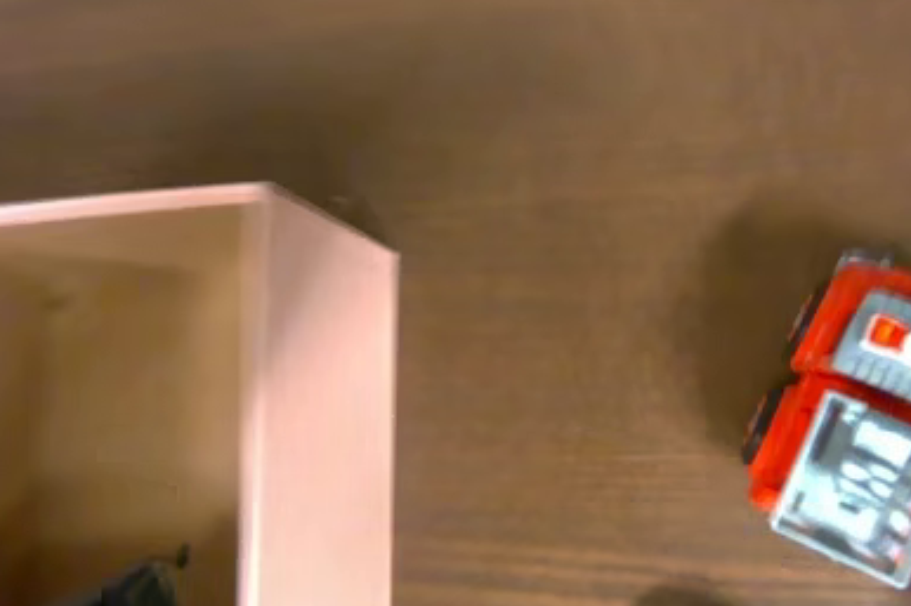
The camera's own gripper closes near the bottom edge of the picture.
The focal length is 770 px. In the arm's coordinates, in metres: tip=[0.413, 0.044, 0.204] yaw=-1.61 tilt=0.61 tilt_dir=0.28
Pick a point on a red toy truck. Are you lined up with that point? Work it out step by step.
Red toy truck: pixel (850, 449)
Going straight down, the gripper lands at: (664, 486)
Error right in the image ~ 0.056 m
Error up in the image ~ 0.016 m
Image right, in the arm's axes = (cos(yaw), sin(yaw)) = (cos(-1.61), sin(-1.61)) = (-0.039, -0.999)
Image up, in the arm's axes = (-sin(yaw), cos(yaw)) = (0.999, -0.039)
Move = error right * image right + error up * image up = 0.056 * (-0.039, -0.999) + 0.016 * (0.999, -0.039) = (0.014, -0.057) m
New position = tip + move = (0.413, 0.044) + (0.014, -0.057) = (0.427, -0.013) m
Length of the move = sqrt(0.014**2 + (-0.057)**2) = 0.059 m
Lined up (within 0.02 m)? 0.059 >= 0.02, so no
